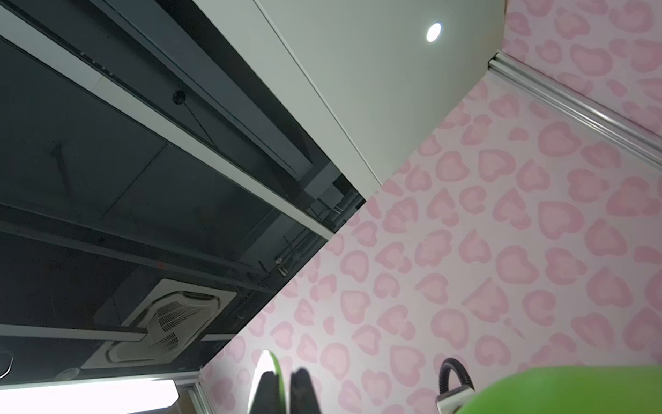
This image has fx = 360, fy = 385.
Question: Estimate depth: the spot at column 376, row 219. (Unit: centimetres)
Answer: It's 89.4 cm away.

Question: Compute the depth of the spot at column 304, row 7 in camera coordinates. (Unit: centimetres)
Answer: Depth: 175.0 cm.

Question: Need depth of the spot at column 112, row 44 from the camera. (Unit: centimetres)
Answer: Depth: 189.2 cm.

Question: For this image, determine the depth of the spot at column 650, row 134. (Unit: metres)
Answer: Approximately 0.724 m.

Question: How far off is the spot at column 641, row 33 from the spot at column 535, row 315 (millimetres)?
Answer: Straight line: 461 mm.

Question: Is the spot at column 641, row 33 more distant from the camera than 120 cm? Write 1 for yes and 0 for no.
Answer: 0

